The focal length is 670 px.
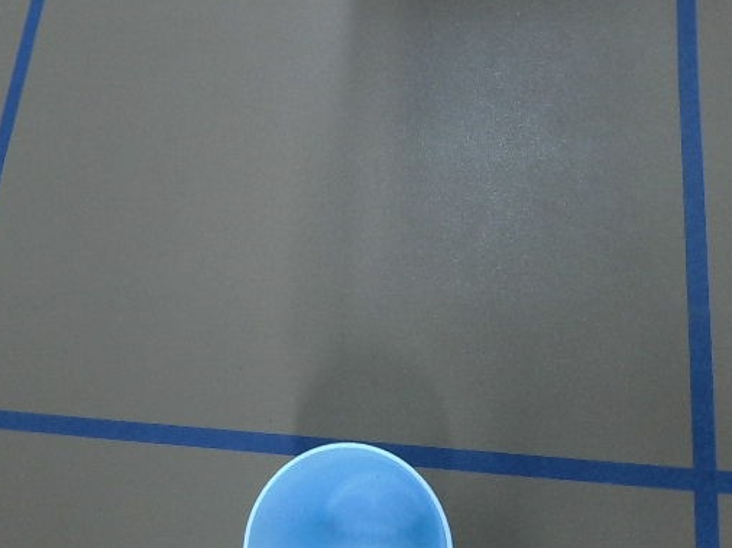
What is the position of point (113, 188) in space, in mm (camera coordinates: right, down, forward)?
(-148, -50, 390)

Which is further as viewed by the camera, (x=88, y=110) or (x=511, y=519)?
(x=88, y=110)

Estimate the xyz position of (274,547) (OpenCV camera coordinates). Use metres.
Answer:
(-0.038, 0.112, 0.272)

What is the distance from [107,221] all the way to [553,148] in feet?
0.830

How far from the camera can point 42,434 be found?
0.358 m

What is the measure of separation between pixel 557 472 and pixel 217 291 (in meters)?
0.196

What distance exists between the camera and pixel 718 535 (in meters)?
0.297

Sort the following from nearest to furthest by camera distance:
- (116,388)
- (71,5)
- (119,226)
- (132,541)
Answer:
(132,541) < (116,388) < (119,226) < (71,5)

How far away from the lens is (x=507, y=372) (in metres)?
0.329

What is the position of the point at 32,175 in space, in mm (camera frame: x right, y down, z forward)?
(-202, -60, 400)

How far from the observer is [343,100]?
381mm

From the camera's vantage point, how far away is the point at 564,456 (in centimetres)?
31.5

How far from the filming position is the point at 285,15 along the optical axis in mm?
402

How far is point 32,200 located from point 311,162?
6.74 inches

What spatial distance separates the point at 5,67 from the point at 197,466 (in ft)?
0.939

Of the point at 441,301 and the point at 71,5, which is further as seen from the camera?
the point at 71,5

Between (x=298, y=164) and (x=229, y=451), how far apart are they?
0.160 m

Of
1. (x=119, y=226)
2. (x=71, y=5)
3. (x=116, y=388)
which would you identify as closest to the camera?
(x=116, y=388)

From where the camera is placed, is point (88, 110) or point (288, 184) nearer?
point (288, 184)

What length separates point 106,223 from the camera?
0.384 metres

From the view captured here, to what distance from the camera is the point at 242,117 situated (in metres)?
0.388

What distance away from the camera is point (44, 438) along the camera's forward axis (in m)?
0.357
